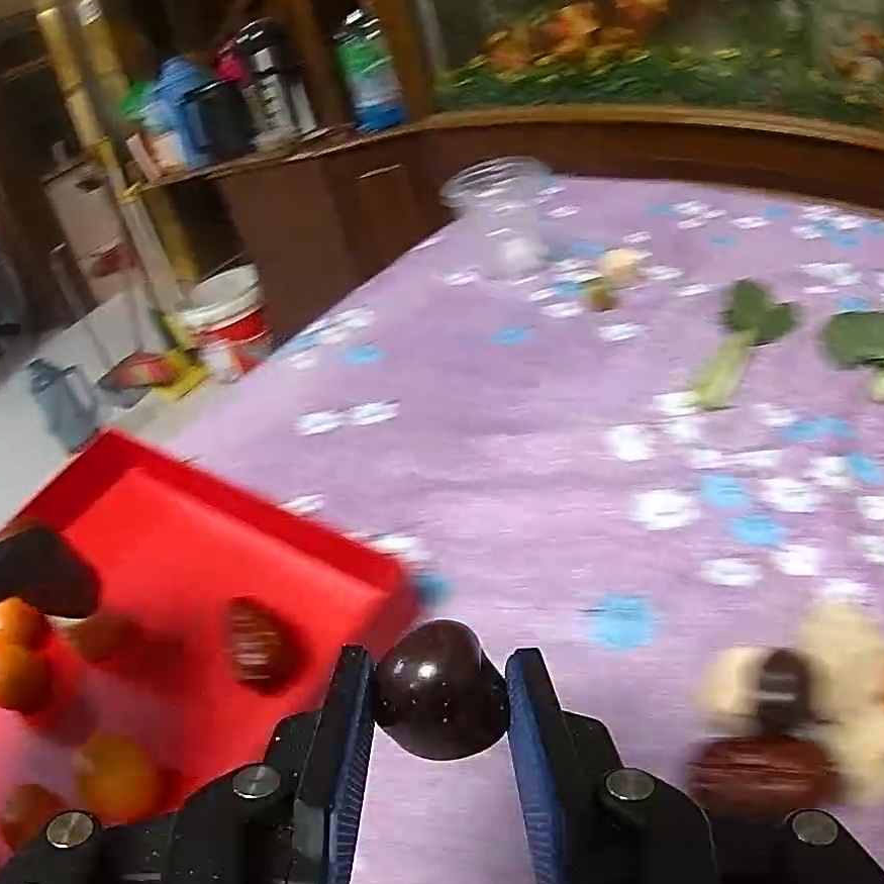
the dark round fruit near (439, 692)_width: 2.4 centimetres
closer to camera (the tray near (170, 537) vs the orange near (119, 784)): the orange
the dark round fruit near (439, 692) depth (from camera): 11.1 centimetres
